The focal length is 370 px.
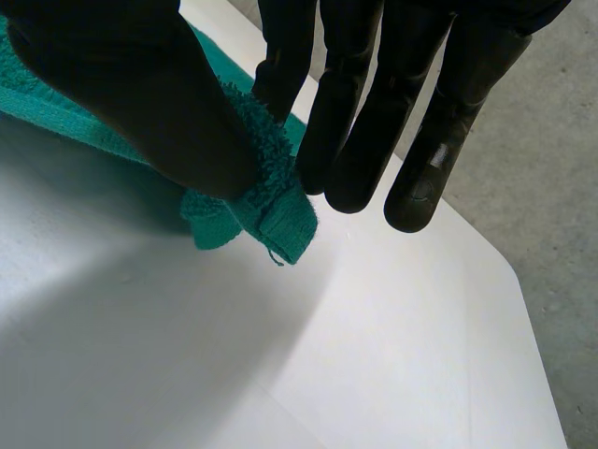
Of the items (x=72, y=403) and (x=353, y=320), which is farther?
(x=353, y=320)

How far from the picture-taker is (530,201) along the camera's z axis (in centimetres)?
59.9

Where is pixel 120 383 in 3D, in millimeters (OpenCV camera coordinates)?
(-67, 62, 139)

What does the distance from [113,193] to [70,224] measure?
0.110 feet

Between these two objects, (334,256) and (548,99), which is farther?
(548,99)

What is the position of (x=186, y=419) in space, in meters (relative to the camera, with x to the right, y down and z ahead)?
(-0.043, 0.078, 0.145)

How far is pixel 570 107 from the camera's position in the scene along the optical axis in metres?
0.533

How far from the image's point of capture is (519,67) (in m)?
0.539

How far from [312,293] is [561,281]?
0.587 metres

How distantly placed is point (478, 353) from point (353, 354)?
0.171 m

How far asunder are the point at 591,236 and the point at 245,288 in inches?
24.61

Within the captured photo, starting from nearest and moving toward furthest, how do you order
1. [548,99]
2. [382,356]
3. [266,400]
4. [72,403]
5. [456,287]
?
1. [72,403]
2. [266,400]
3. [382,356]
4. [456,287]
5. [548,99]

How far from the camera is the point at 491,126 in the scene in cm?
58.1

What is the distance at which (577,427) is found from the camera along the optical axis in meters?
0.711

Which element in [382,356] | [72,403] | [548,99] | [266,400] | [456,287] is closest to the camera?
[72,403]

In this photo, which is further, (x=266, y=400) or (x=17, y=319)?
(x=266, y=400)

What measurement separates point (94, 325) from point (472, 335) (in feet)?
1.070

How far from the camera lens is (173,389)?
0.149 metres

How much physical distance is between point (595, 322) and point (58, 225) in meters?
0.795

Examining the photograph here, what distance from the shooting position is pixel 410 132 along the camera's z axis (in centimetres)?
62.9

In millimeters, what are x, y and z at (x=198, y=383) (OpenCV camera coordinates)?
(-42, 70, 157)

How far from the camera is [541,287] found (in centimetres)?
64.3

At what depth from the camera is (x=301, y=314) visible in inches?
8.84
